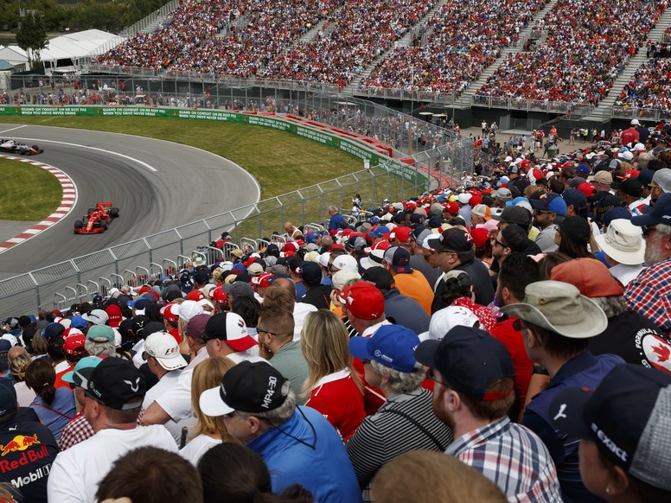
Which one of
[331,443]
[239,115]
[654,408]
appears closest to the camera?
[654,408]

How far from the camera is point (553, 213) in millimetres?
9791

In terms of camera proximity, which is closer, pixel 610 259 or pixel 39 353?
pixel 610 259

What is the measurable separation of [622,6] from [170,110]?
31413 millimetres

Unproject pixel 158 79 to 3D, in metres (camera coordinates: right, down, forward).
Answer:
(-13.13, -12.75, 53.33)

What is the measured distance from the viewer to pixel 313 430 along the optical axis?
13.3 ft

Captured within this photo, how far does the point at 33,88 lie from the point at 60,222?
29.3 meters

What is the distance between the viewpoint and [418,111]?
4561 cm

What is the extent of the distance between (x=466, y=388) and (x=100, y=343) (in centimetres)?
484

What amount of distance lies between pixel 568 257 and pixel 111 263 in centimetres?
1443

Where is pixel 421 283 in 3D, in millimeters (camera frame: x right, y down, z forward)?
(938, 344, 7780)

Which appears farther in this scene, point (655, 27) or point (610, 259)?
point (655, 27)

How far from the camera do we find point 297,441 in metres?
3.96

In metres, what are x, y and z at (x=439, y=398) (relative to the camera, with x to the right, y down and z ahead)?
(0.54, 0.76, 3.67)

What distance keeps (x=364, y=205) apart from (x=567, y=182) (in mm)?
13416

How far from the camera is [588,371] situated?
154 inches

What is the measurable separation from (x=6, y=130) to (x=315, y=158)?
73.8 ft

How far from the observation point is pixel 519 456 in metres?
3.41

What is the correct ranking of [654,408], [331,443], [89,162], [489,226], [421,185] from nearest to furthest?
[654,408]
[331,443]
[489,226]
[421,185]
[89,162]

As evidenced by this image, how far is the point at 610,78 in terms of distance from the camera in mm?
41512

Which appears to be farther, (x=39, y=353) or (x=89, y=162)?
(x=89, y=162)

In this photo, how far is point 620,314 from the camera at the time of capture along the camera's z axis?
4.64 m

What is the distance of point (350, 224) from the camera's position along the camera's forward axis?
59.6 feet
